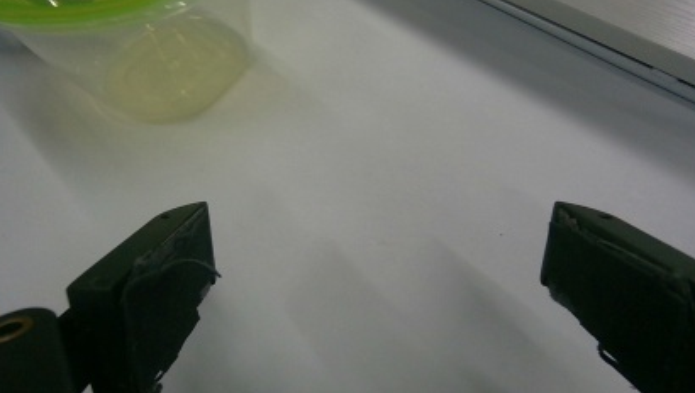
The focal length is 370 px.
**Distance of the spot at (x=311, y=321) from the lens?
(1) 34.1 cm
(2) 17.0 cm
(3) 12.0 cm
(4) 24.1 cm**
3

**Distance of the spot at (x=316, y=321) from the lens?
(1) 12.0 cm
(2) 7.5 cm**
1

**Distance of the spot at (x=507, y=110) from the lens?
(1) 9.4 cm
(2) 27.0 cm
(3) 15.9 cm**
3

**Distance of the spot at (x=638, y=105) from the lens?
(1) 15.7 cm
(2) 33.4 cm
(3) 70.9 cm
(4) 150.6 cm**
1

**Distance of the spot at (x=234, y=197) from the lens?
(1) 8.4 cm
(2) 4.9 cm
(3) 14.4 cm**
3

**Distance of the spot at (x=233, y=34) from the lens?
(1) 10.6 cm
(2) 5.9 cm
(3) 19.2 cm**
3

